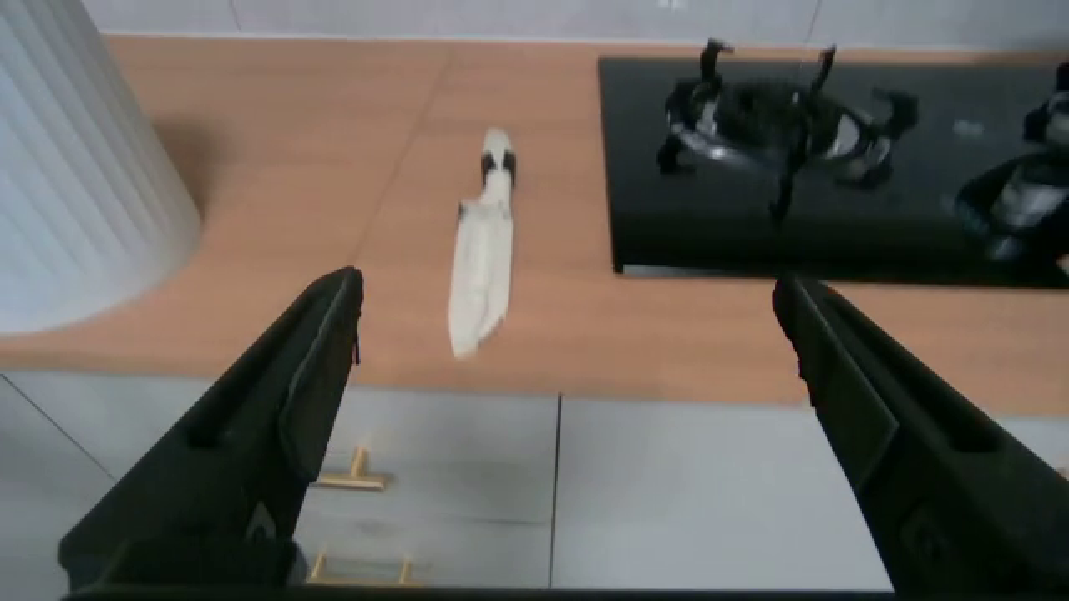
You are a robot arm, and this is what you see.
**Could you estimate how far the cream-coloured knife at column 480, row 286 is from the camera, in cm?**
roughly 35.4 centimeters

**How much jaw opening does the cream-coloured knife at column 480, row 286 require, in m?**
roughly 0.040 meters

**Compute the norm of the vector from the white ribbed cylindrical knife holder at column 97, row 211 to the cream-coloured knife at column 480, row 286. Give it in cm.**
roughly 24.5 centimeters

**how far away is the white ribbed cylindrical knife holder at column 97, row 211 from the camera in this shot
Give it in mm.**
roughly 345 millimeters

